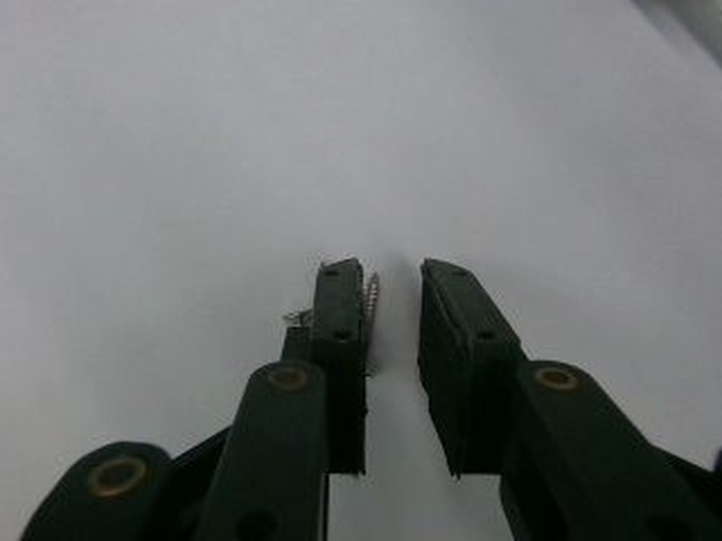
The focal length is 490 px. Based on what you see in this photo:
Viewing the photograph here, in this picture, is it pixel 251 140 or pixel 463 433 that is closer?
pixel 463 433

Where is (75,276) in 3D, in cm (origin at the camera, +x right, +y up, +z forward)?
(-7.1, -0.1, 11.9)

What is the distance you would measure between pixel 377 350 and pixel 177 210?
60mm

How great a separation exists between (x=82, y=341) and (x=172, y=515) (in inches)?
3.07

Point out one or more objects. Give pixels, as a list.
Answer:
- small screw (373,298)

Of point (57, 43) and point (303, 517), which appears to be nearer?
point (303, 517)

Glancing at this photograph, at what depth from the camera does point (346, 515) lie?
112 millimetres

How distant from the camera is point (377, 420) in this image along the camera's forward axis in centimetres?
11.4

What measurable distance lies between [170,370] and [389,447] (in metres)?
0.06

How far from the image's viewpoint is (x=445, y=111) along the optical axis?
121 mm

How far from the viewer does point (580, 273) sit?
11.6cm

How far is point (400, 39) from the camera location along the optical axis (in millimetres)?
123

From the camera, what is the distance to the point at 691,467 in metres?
0.06

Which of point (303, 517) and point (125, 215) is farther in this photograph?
point (125, 215)

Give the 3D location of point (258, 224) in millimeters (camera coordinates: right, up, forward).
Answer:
(-25, 11, 119)

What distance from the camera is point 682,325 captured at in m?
0.11

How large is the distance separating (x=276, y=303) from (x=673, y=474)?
8.5cm

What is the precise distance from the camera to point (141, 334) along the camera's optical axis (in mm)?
117
